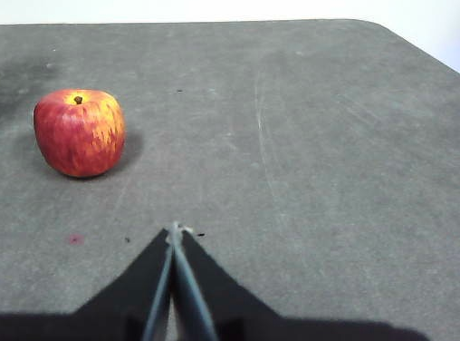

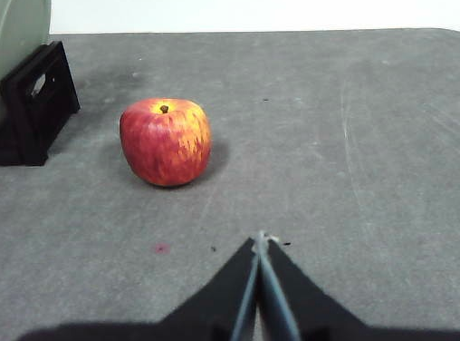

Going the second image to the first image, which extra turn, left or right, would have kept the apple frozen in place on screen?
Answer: left
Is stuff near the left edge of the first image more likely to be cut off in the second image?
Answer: no
